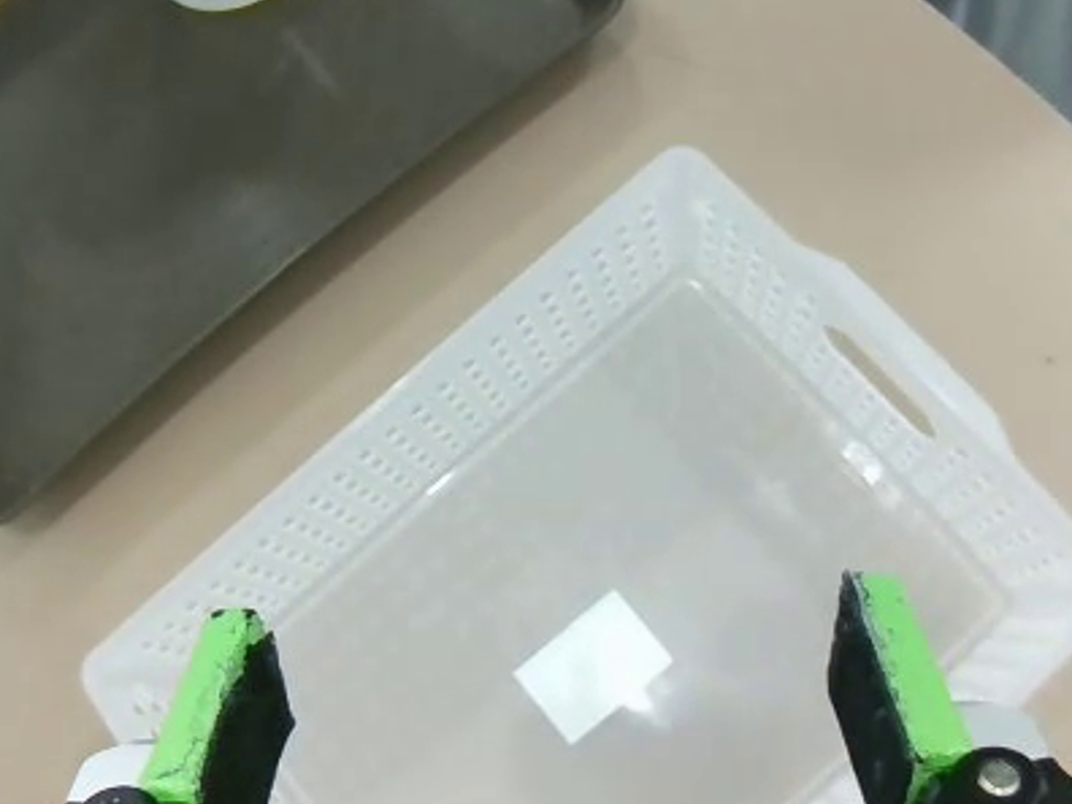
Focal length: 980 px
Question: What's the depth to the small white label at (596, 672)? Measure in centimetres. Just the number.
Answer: 36.3

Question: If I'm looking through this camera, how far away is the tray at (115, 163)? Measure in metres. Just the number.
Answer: 0.463

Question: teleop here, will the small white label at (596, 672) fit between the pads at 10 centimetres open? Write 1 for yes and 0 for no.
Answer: 1

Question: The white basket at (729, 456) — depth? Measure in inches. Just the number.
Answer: 14.9

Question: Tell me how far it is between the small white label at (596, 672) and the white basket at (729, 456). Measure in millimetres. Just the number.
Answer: 98

